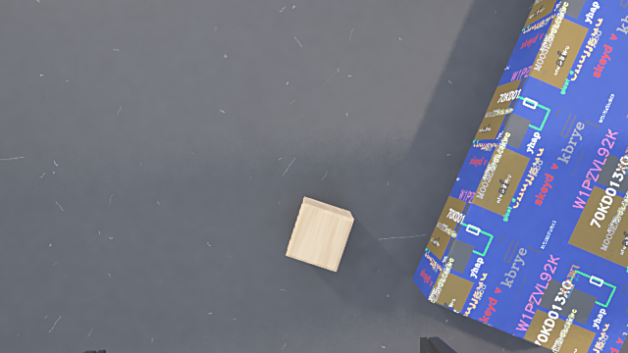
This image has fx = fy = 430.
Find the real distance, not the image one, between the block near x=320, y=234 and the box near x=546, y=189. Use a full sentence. The actual distance between the block near x=320, y=234 and the box near x=546, y=189 is close to 110mm.
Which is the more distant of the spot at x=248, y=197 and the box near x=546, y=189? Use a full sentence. Between the box near x=546, y=189 and the spot at x=248, y=197, the one that lies farther from the camera is the spot at x=248, y=197.
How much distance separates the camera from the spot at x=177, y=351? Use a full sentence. The spot at x=177, y=351 sits 247mm from the camera.
